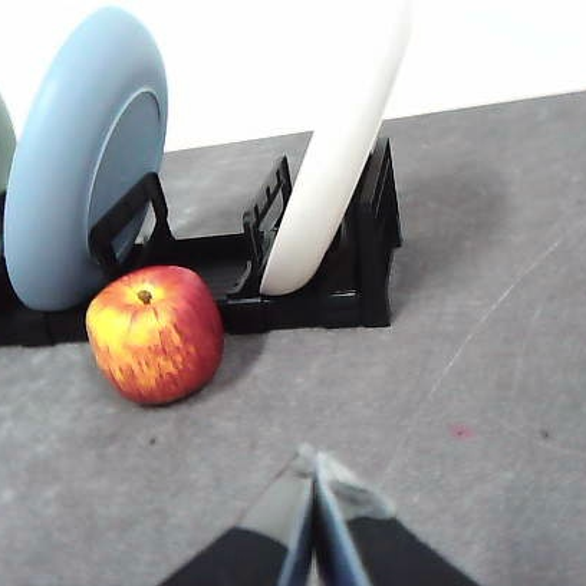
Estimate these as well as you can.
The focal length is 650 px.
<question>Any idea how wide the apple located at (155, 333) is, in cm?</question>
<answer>6.9 cm or so.</answer>
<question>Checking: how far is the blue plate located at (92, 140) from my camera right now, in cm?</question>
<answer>It's about 35.3 cm away.</answer>
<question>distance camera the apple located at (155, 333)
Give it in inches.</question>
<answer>12.9 in, roughly.</answer>
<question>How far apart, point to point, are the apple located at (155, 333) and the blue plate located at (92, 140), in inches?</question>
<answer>Approximately 4.6 in.</answer>
